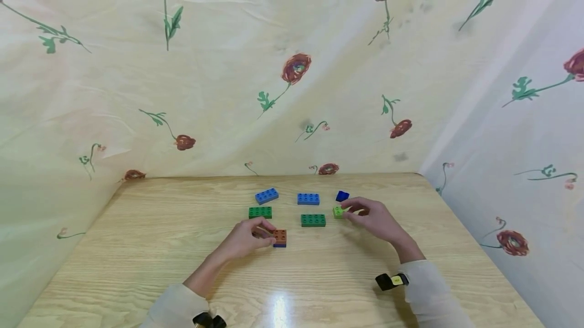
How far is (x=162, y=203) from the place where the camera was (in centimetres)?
63.9

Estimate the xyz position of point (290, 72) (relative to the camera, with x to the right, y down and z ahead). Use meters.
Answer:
(0.012, -0.225, 0.479)

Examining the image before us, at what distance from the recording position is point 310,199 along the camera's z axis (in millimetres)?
631

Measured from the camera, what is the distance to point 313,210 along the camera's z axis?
0.614m

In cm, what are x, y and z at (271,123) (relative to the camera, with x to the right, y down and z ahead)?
(-3.6, -11.6, 56.1)

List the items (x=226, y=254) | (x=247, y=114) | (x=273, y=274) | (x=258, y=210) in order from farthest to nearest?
(x=258, y=210)
(x=247, y=114)
(x=273, y=274)
(x=226, y=254)

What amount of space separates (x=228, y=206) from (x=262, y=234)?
0.516 ft

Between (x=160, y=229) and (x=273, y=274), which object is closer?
(x=273, y=274)

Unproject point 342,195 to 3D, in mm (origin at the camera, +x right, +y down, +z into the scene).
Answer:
(172, 105, 642)

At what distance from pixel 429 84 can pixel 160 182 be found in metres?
0.819

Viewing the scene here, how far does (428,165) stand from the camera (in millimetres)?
699

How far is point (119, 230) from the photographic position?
56.8 cm

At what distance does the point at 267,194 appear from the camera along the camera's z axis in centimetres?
64.1

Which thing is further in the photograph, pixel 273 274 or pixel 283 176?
pixel 283 176

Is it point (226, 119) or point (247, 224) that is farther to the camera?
point (226, 119)

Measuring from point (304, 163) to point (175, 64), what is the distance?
452mm

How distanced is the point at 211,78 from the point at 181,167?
1.154 feet

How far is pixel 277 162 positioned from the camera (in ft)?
2.282

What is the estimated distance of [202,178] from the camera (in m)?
0.720

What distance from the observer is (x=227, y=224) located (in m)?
0.589

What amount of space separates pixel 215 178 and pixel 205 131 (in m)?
0.213

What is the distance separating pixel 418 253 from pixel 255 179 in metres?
0.493

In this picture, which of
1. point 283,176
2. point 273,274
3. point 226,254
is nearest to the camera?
point 226,254
